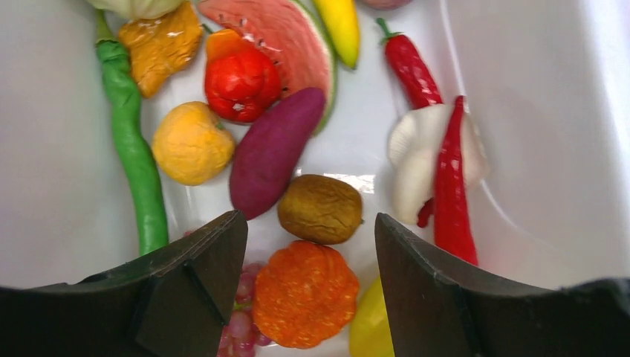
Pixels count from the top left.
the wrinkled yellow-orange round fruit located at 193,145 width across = 55mm
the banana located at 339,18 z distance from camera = 252mm
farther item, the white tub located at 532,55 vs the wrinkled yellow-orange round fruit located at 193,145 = the wrinkled yellow-orange round fruit
